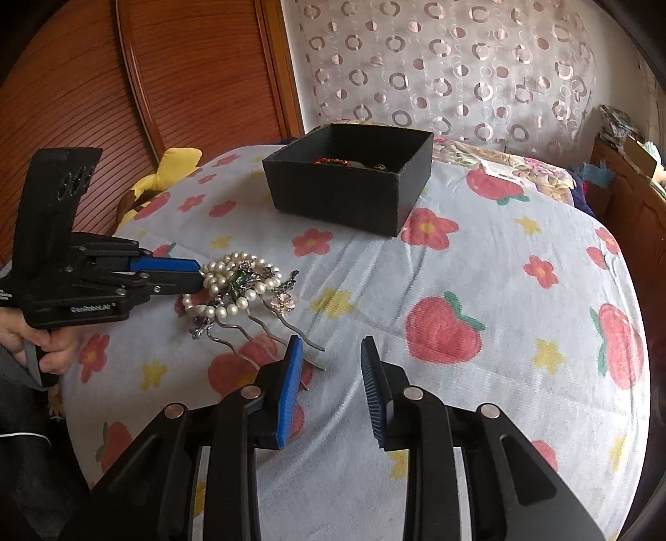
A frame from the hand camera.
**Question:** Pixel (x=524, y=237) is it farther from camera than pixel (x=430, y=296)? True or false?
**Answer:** True

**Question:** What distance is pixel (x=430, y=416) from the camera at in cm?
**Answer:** 6.5 centimeters

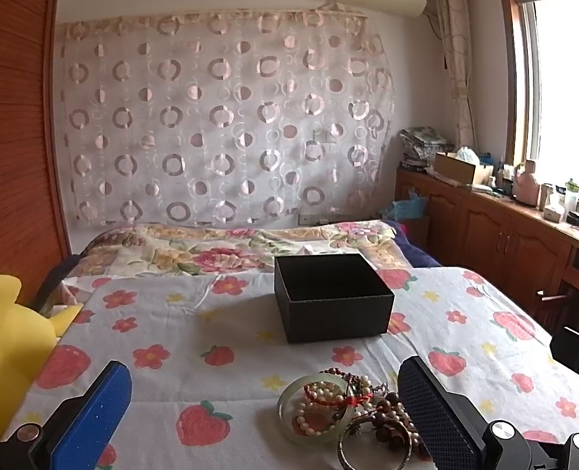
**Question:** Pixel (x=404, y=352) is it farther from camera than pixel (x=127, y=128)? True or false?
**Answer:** False

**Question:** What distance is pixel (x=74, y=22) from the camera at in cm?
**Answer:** 154.0 centimeters

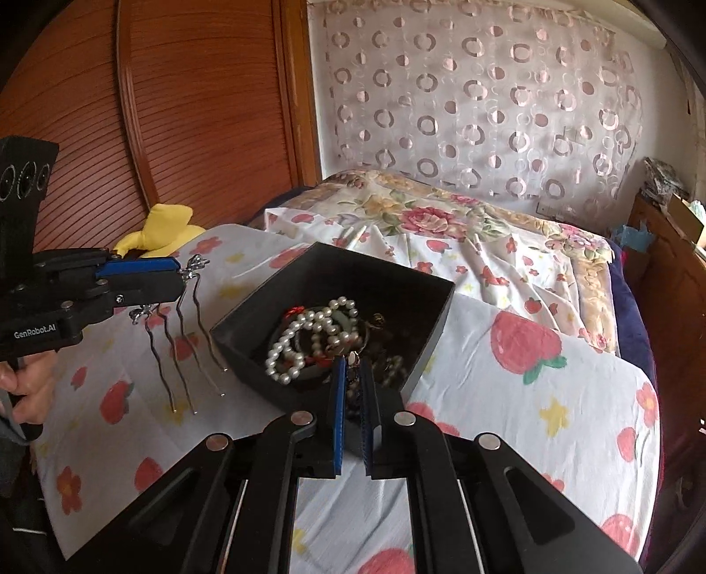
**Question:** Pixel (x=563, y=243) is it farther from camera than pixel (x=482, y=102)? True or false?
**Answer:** False

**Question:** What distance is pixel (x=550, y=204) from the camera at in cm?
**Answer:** 141.5 centimeters

